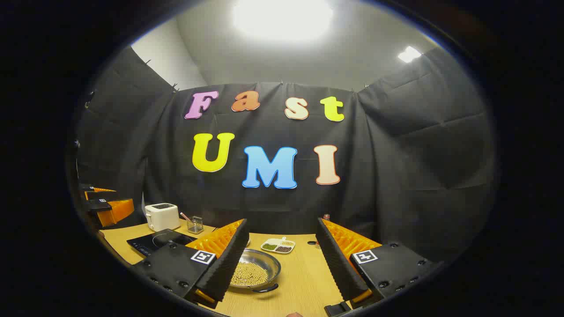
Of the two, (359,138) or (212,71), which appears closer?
(359,138)

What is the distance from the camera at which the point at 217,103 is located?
1.046m

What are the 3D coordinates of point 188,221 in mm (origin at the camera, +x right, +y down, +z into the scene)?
(-553, 395, 619)

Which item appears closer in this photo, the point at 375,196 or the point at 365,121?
the point at 375,196

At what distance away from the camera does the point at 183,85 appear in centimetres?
162.0

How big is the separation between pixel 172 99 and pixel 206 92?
42.4 cm

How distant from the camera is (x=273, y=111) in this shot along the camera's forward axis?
1038 millimetres

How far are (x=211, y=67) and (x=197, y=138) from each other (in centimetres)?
219.1

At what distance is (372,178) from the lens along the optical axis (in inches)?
32.06

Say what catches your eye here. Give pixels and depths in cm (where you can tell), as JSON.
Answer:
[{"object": "divided dish", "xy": [278, 245], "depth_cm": 61.9}, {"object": "toaster", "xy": [162, 216]}, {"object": "glass cup", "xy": [194, 224]}]

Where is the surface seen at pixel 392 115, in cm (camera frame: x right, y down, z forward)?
(70.6, -34.3, 66.2)

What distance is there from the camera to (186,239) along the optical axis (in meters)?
0.425

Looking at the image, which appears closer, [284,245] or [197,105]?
[284,245]

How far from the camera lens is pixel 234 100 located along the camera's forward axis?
41.83 inches

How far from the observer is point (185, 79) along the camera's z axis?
1630 mm

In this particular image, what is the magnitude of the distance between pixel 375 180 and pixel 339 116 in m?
0.628

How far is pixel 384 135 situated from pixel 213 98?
1.423 meters

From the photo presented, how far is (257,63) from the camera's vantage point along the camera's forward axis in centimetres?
188.0
